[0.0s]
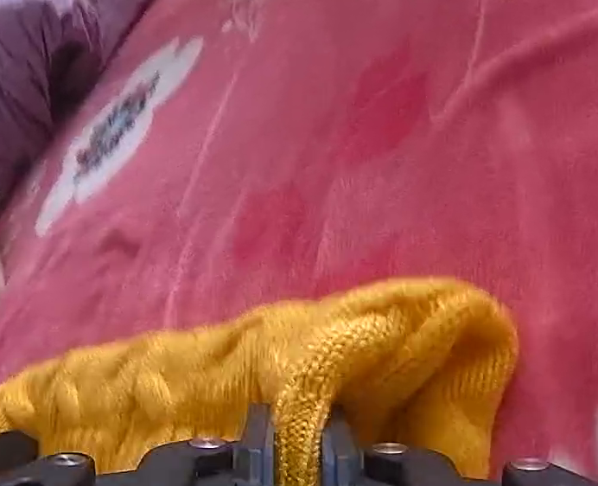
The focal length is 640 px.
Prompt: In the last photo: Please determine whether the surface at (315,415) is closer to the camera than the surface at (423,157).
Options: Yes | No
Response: Yes

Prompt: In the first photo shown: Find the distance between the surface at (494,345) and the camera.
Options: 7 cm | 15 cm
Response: 15 cm

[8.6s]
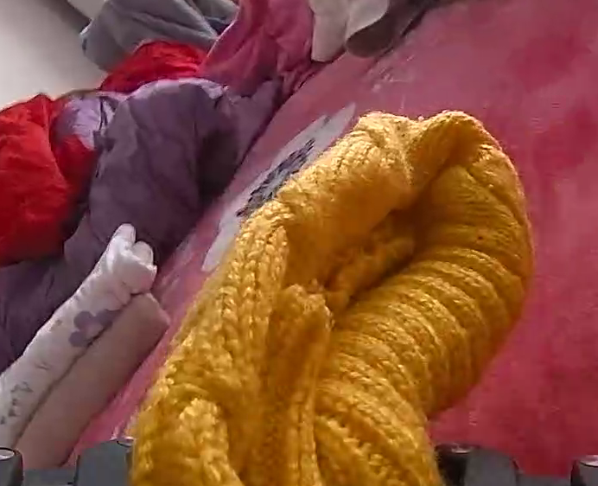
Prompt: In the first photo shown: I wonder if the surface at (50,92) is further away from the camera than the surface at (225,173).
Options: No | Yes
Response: Yes

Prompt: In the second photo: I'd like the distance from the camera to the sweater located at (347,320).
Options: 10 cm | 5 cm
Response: 10 cm

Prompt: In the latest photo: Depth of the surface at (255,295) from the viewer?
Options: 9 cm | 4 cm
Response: 9 cm

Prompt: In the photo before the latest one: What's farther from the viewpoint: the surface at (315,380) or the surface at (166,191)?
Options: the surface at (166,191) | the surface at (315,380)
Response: the surface at (166,191)

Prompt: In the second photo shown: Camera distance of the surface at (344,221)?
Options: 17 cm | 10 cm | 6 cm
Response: 10 cm

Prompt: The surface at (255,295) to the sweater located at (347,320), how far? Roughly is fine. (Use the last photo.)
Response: 2 cm

